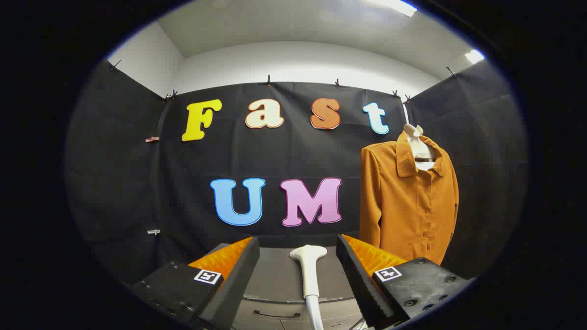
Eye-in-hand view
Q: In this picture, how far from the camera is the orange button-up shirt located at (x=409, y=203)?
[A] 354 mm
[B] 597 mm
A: [A] 354 mm
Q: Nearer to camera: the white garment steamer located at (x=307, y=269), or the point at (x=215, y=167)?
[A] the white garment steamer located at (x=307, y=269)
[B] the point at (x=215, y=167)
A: [A] the white garment steamer located at (x=307, y=269)
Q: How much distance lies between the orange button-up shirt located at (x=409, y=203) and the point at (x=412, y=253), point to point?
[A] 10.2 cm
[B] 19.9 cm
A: [B] 19.9 cm
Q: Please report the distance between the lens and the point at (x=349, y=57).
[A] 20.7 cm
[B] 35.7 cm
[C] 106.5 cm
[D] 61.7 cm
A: [C] 106.5 cm
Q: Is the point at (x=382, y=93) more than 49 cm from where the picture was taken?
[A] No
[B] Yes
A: [B] Yes
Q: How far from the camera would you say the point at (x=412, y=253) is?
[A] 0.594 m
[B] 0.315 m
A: [B] 0.315 m
